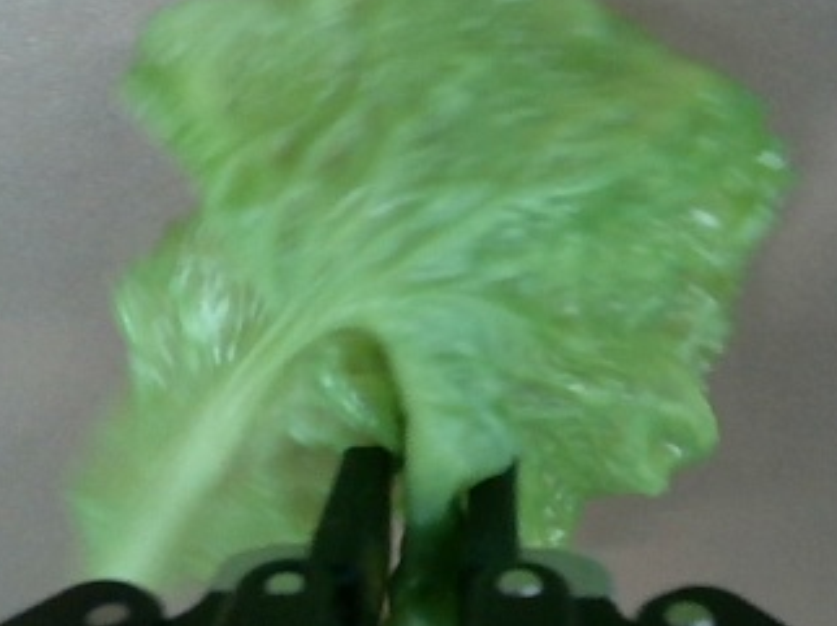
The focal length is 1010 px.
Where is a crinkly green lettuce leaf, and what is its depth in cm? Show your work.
Pixel: (466, 245)
Edges: (199, 212), (713, 437)
Apparent span = sqrt((713 - 199)^2 + (437 - 212)^2) = 561 px
True span: about 9.1 cm
Distance = focal length * true span / apparent span = 1010 * 9.1 / 561 = 16.4 cm
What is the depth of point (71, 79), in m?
0.20
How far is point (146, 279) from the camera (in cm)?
17.1
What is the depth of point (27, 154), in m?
0.20
